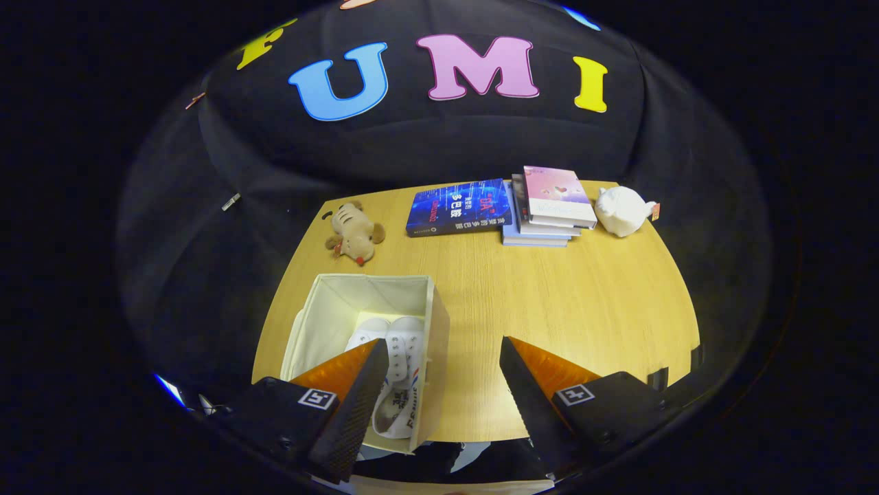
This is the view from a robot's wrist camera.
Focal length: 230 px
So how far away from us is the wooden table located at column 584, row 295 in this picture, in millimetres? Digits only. 403
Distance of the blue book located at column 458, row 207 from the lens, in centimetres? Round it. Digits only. 56
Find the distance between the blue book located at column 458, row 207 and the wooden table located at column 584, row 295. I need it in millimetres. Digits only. 385
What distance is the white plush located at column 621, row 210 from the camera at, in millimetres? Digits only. 423
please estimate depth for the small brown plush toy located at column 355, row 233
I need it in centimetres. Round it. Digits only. 55
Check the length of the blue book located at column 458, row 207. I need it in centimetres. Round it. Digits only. 27
